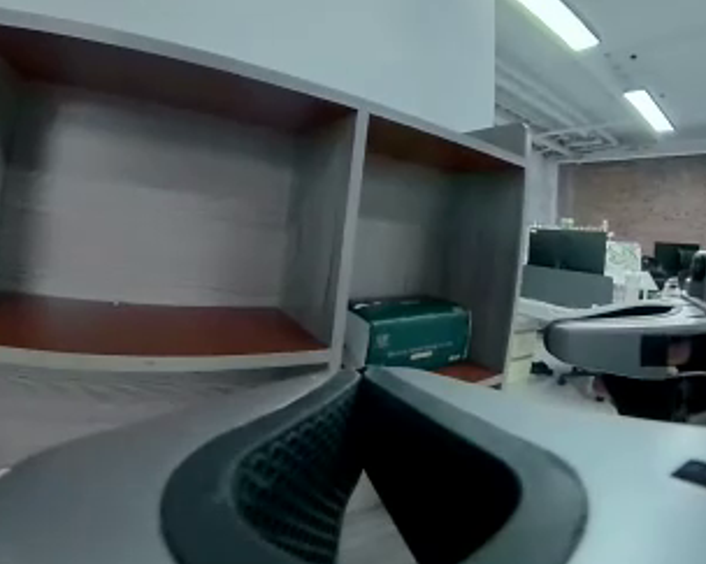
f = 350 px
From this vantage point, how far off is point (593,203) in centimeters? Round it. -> 472
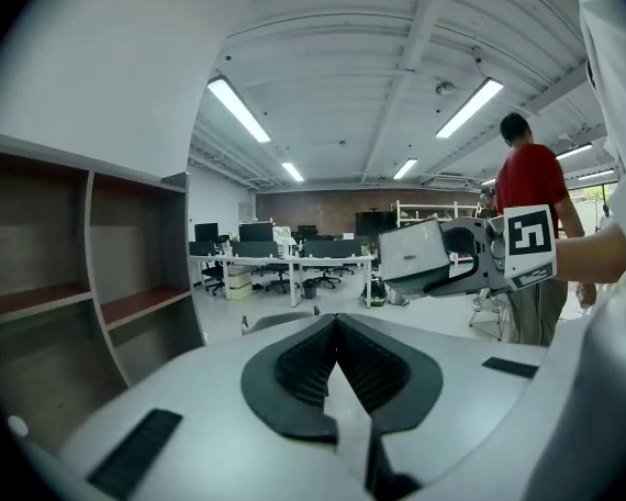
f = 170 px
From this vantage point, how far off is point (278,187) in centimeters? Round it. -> 554
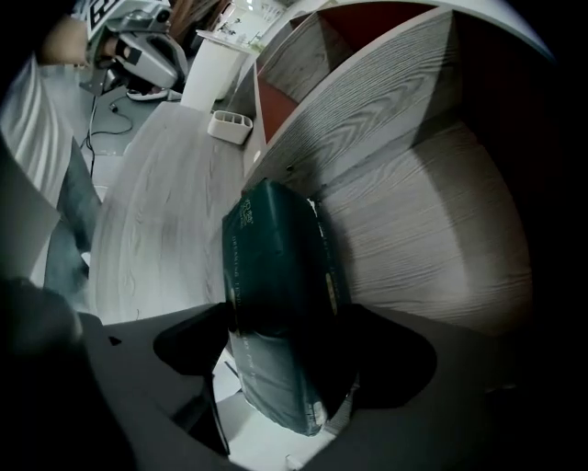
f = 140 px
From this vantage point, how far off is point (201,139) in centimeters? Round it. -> 42
